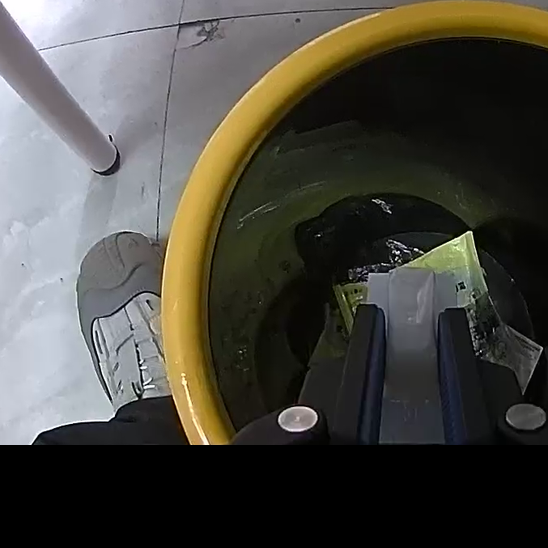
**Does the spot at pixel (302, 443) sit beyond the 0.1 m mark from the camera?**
No

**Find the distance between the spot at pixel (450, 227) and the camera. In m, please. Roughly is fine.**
0.36 m

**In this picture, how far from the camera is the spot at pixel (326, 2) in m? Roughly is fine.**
0.48 m

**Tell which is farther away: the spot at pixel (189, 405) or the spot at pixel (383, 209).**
The spot at pixel (383, 209)

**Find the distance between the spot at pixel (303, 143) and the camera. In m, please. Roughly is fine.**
0.20 m

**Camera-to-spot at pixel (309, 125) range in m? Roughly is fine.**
0.20 m

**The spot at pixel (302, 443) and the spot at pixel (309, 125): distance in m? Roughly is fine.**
0.14 m

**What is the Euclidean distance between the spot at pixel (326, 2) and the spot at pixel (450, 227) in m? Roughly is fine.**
0.27 m

